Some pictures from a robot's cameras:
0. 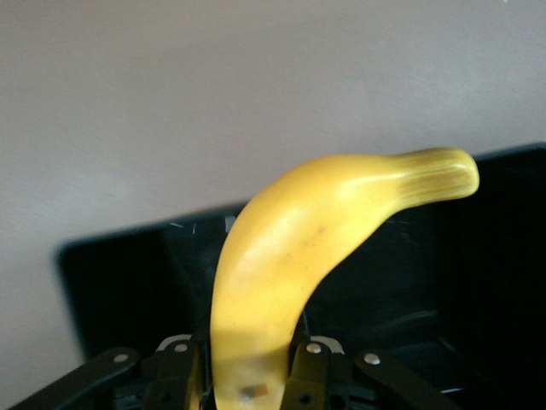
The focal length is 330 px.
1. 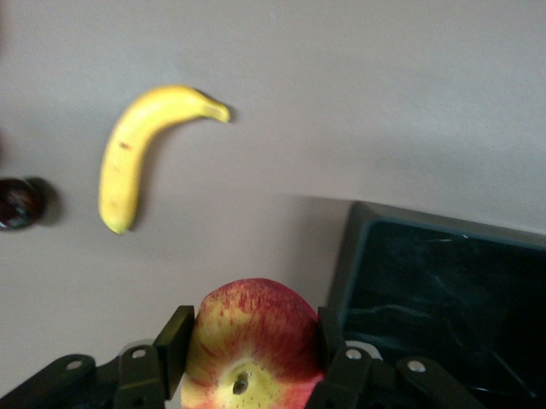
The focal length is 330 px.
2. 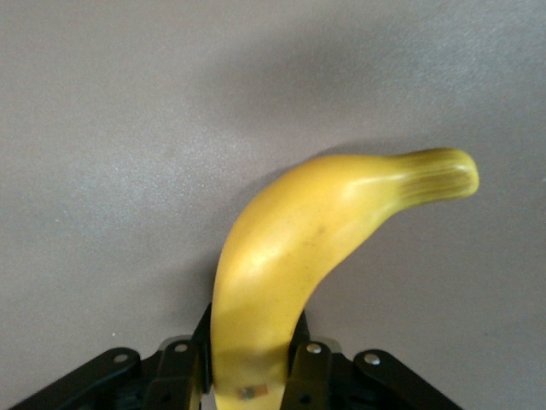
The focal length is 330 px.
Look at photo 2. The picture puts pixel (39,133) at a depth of 14.0cm.
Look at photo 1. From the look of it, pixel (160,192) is 38.6cm from the camera.
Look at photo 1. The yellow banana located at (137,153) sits 34.4cm from the camera.
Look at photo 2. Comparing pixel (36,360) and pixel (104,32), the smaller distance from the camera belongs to pixel (104,32).
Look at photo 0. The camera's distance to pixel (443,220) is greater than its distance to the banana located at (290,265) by 17.9cm.
